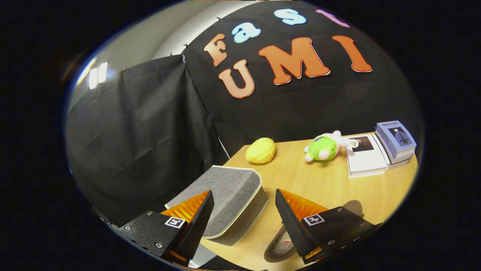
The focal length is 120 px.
Find which of the plush toy at 321,151 and the grey storage box lies farther from the camera.
=> My answer is the plush toy.
Please determine how far apart the plush toy at 321,151 and the yellow toy at 261,151 are. I need it in mm.
=> 293 mm
Planning a pinch grasp: is the yellow toy at 261,151 narrower than the 320 mm finger gap?
=> yep
